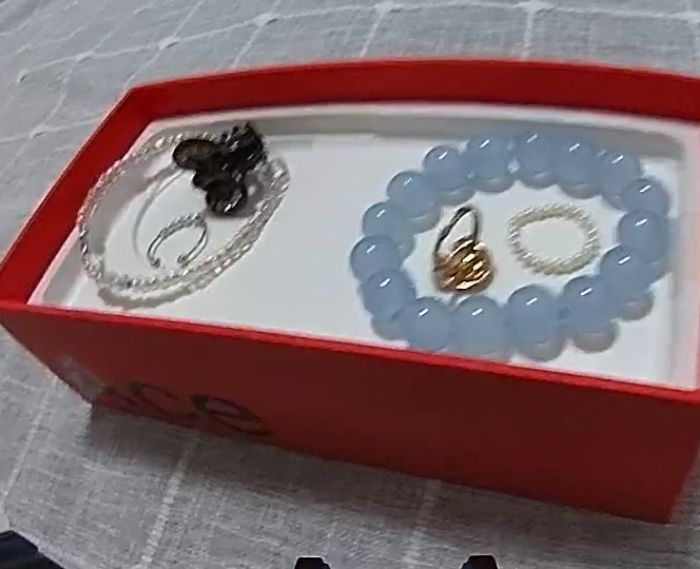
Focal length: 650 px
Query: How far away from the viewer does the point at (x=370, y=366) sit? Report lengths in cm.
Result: 11.3 cm.
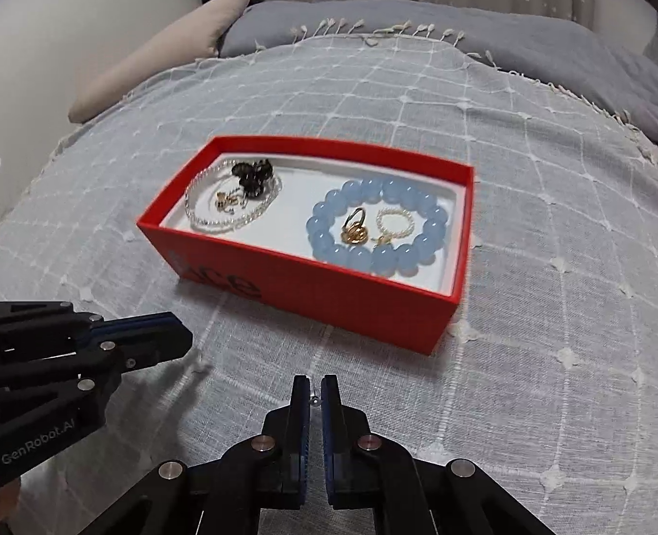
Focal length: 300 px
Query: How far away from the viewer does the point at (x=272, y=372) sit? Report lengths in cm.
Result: 15.0 cm.
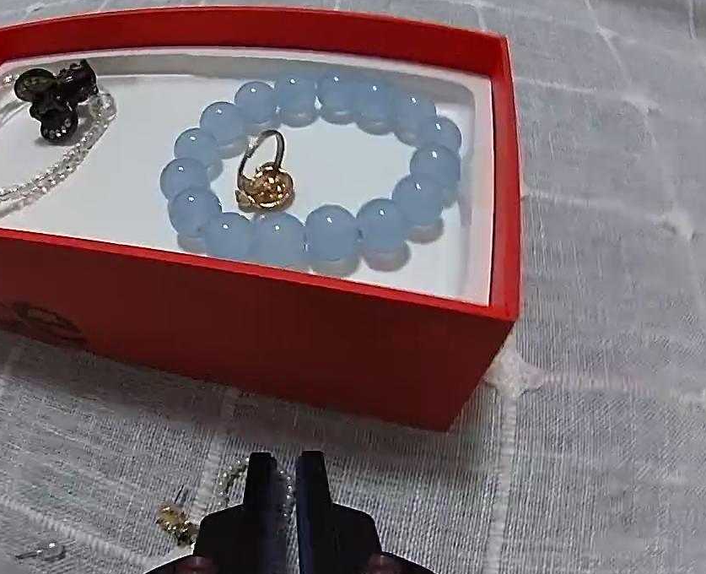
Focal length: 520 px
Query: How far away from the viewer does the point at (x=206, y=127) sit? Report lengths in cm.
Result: 12.7 cm.
